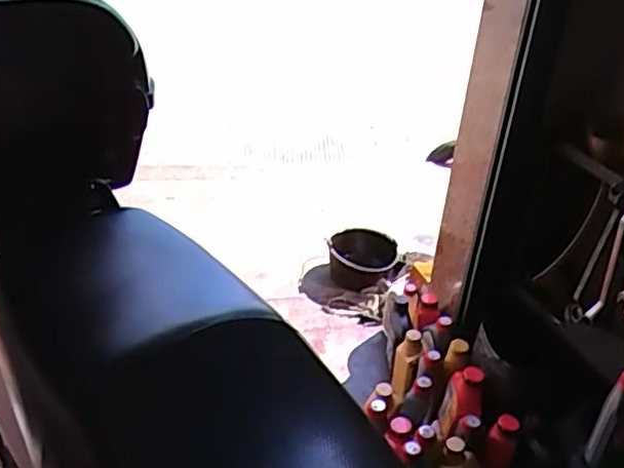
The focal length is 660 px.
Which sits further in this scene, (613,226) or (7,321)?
(613,226)

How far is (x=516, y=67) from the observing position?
1.491 metres

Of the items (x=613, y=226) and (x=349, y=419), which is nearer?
(x=349, y=419)

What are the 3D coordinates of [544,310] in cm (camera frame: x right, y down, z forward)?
(56.8, 18.7, 159.0)

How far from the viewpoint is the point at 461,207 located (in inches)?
68.64

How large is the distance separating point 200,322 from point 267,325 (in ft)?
0.293

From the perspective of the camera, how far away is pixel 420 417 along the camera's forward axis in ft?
5.083

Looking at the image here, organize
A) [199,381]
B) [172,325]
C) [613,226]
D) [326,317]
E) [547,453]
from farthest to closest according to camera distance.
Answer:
[326,317] → [547,453] → [613,226] → [172,325] → [199,381]

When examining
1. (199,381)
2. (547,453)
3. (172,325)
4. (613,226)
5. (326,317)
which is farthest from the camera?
(326,317)

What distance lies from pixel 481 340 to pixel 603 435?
43.1 centimetres

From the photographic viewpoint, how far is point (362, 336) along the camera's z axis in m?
2.084

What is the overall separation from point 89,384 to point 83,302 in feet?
0.366

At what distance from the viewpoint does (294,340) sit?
33.58 inches

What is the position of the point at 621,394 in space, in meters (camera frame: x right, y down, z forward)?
(0.595, 0.309, 1.249)

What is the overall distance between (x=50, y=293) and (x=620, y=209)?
3.657 feet

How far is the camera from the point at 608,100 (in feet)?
4.813

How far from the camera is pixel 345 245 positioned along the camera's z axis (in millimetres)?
2512

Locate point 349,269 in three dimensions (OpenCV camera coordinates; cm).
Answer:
(13.6, 12.9, 237.4)

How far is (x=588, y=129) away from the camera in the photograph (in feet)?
4.857

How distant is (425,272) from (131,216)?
65.10 inches

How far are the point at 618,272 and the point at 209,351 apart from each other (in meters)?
1.009

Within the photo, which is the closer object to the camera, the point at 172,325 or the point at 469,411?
the point at 172,325

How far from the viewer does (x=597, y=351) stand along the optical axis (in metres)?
1.490
